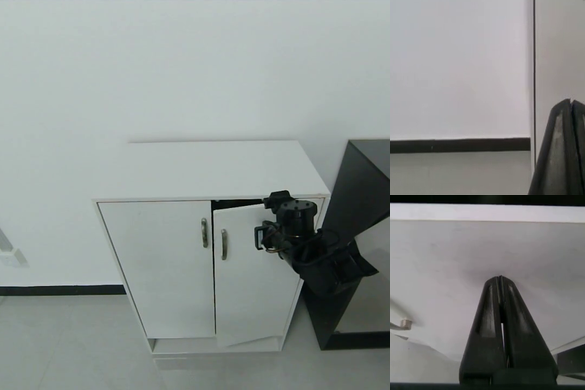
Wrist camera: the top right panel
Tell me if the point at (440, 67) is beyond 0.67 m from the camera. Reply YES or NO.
YES

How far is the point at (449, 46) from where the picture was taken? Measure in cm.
93.6 cm

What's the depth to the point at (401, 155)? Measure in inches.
49.8 in

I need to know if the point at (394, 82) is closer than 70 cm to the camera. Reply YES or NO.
NO

